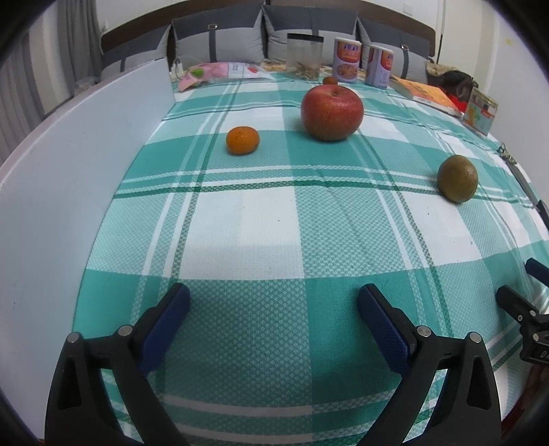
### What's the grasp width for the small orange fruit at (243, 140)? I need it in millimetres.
roughly 32 mm

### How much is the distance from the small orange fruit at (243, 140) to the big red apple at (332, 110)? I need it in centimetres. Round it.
roughly 9 cm

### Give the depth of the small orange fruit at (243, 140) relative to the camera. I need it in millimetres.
roughly 182 mm

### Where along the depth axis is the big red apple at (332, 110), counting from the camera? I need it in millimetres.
roughly 176 mm

